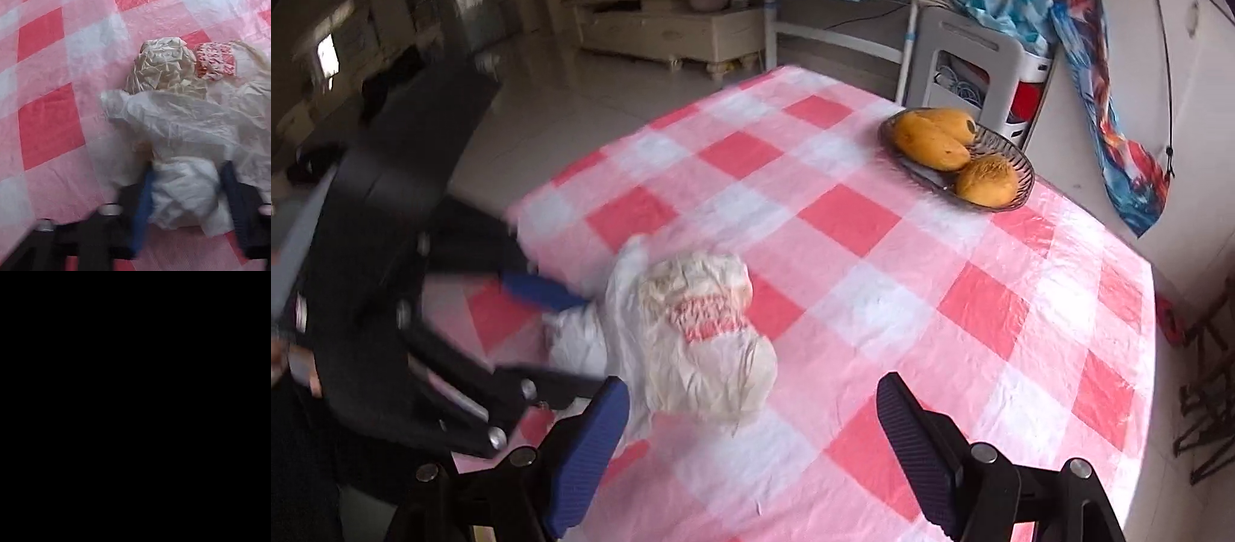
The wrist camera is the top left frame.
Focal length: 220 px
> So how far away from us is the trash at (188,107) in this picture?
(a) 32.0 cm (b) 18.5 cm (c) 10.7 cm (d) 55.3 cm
c
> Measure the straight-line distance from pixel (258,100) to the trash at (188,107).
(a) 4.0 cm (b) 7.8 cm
a
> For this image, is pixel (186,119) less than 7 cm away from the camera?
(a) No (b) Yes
a
